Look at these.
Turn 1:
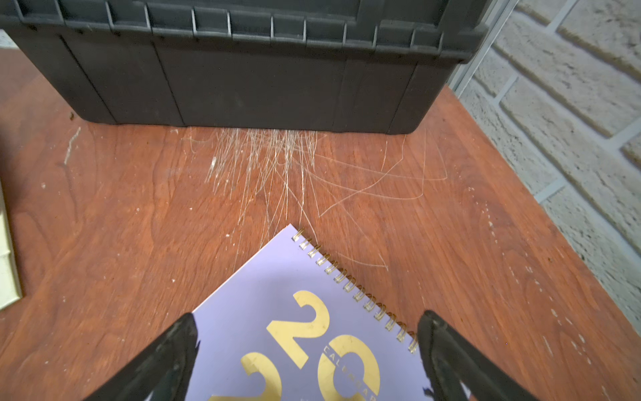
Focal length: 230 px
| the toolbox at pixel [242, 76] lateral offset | 2.5 inches to the left. |
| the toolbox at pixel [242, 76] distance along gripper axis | 6.5 inches. |
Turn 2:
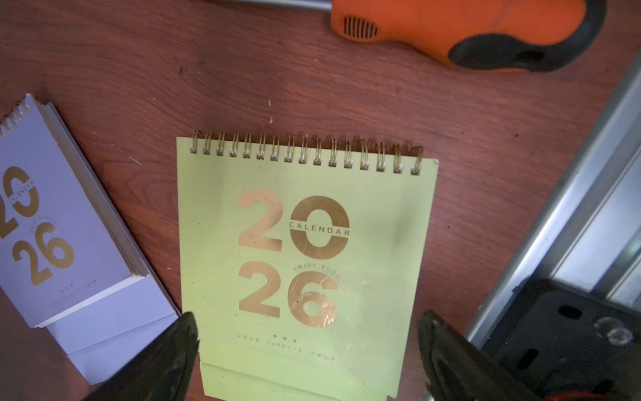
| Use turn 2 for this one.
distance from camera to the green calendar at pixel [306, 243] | 5.4 inches. |
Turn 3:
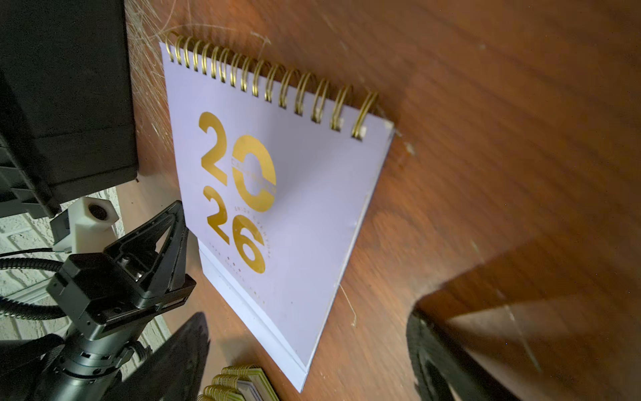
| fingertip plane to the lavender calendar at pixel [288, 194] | 1.7 inches. |
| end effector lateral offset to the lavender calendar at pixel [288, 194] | 0.5 inches to the left. |
